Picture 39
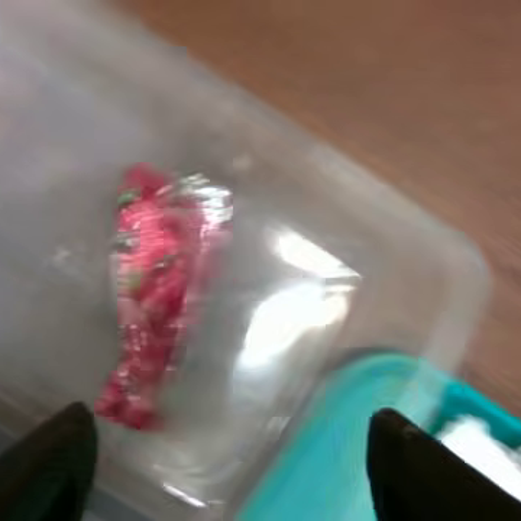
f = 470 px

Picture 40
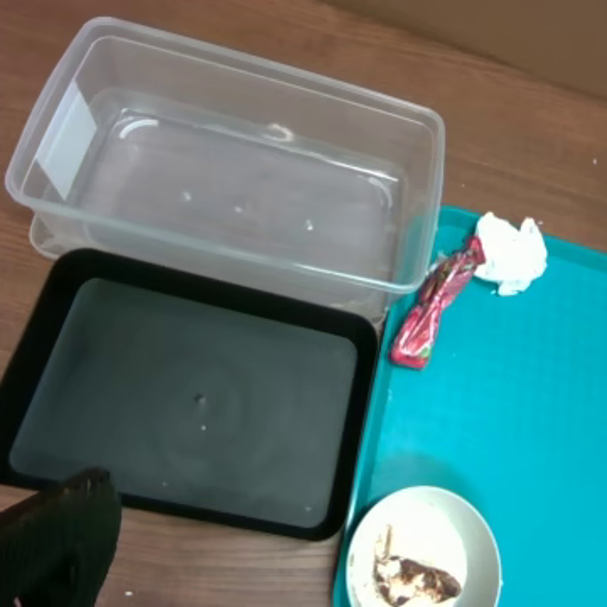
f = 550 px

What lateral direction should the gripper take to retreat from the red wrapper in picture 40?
left
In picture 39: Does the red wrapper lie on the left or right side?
left
